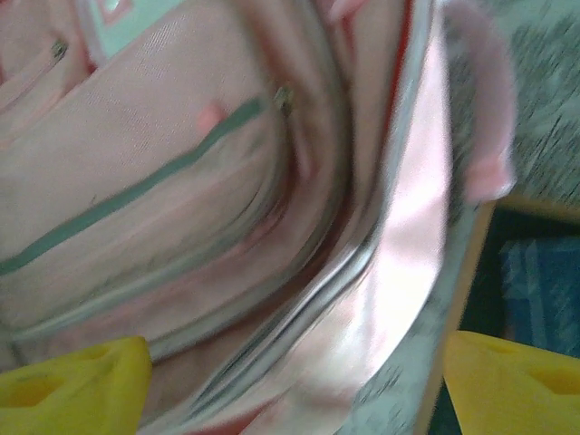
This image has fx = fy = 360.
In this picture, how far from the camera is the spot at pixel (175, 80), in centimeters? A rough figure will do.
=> 19 cm
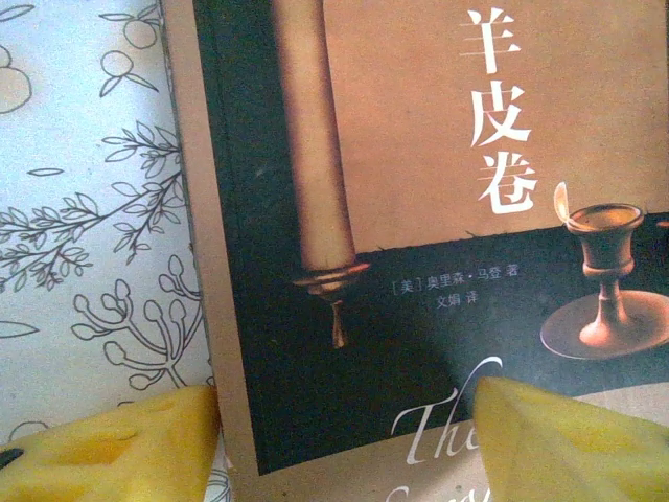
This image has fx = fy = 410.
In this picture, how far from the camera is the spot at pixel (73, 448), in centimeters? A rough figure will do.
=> 7 cm
